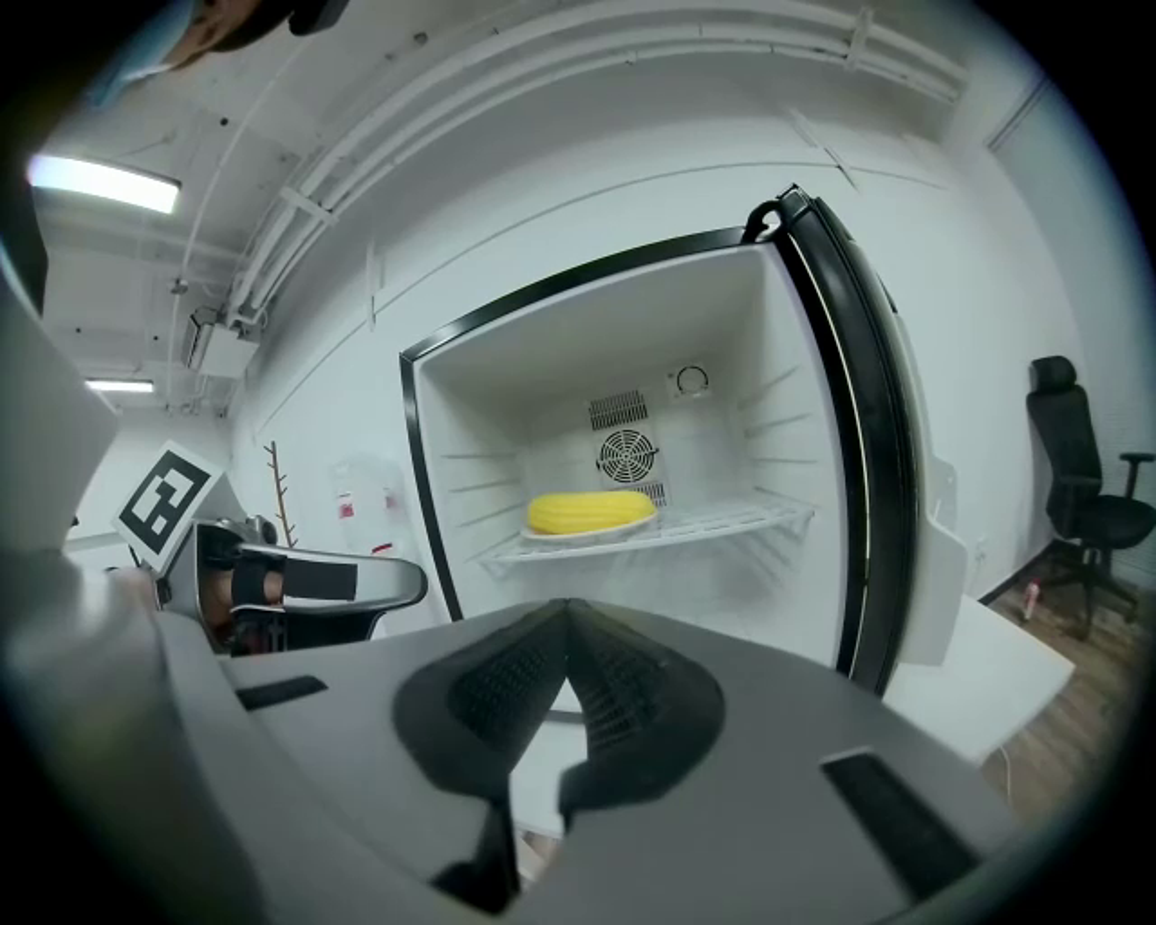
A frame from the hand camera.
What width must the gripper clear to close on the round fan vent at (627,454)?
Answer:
roughly 8 centimetres
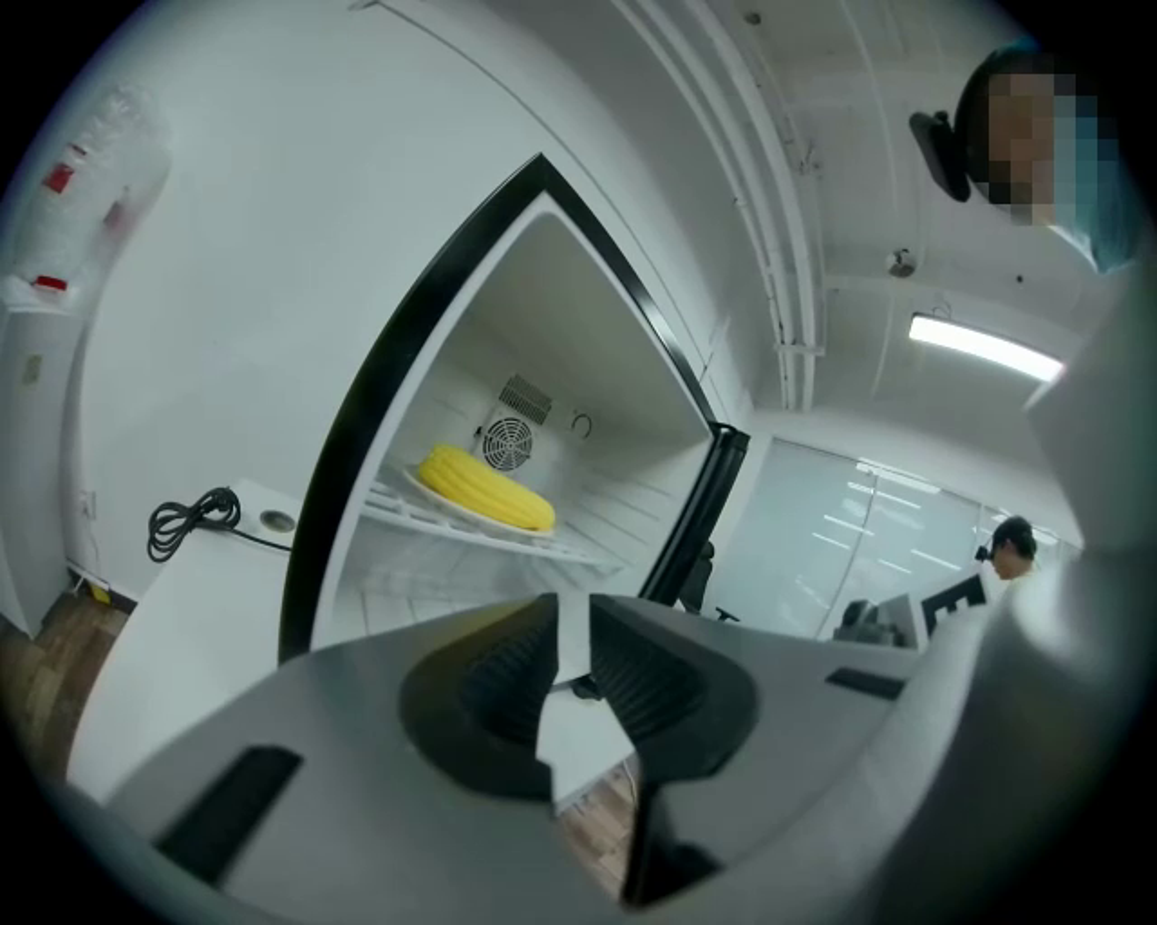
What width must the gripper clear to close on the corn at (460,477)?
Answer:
roughly 5 centimetres
